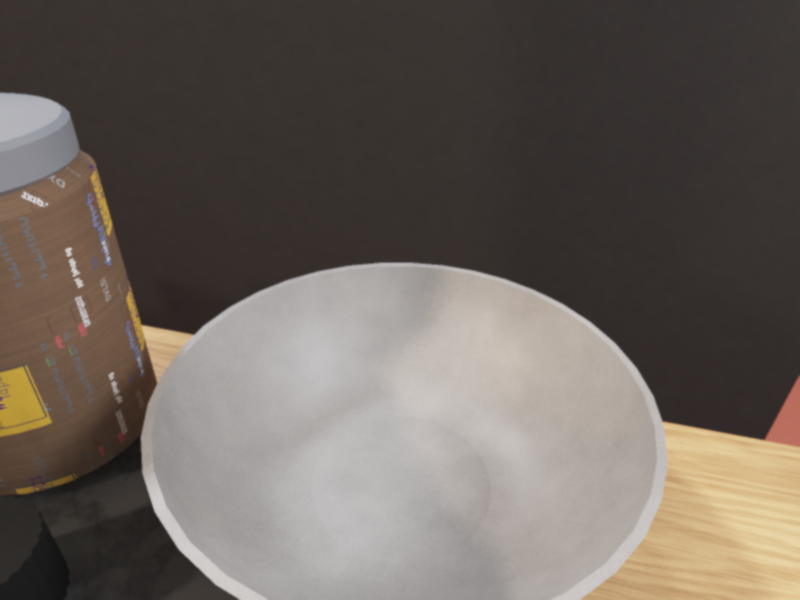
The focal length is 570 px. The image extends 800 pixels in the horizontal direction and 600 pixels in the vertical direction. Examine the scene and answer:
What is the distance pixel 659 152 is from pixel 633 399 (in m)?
0.390

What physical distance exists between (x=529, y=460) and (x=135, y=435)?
0.162 meters

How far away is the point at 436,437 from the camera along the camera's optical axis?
9.60 inches

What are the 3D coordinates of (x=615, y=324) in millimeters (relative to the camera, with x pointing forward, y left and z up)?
(621, -236, -27)

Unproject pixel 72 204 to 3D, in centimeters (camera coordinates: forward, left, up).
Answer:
(18.5, 10.7, 3.1)

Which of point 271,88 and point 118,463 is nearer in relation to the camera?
point 118,463

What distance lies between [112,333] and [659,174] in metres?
0.486

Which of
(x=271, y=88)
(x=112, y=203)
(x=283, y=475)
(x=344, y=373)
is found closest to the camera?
(x=283, y=475)

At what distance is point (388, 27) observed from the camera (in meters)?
0.517

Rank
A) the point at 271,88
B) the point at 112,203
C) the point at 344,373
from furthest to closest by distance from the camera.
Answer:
the point at 112,203 > the point at 271,88 > the point at 344,373

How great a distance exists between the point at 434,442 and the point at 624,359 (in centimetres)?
8.4

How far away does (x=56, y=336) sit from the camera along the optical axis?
0.191m

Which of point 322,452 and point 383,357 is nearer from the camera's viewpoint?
point 322,452

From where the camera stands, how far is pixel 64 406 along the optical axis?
8.01 inches

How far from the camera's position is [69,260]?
0.188m

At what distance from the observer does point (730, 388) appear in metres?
0.628

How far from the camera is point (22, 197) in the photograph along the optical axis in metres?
0.172

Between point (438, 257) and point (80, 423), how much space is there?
18.14 inches

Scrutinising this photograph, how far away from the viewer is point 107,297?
20.7cm

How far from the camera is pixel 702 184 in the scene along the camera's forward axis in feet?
1.711

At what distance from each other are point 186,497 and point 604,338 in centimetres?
16.0

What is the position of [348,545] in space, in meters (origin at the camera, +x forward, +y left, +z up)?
(0.201, 0.018, -0.087)

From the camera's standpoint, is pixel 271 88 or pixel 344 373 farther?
pixel 271 88
